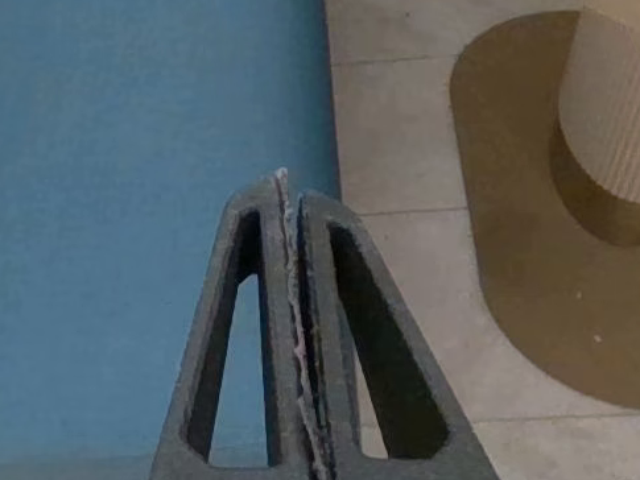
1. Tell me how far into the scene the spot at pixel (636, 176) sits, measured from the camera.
roughly 116.9 cm
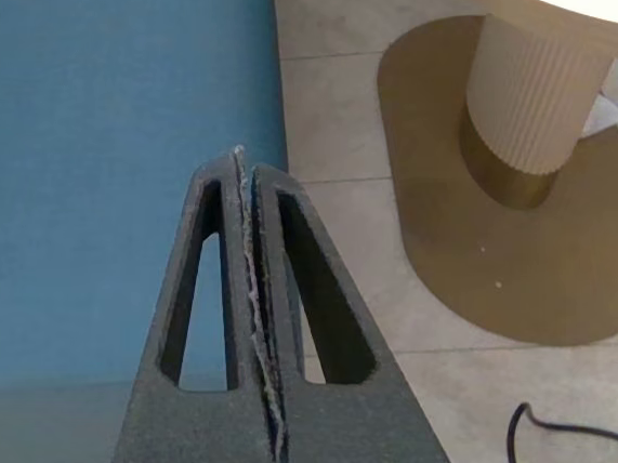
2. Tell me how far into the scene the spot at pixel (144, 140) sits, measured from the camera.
roughly 74.7 cm
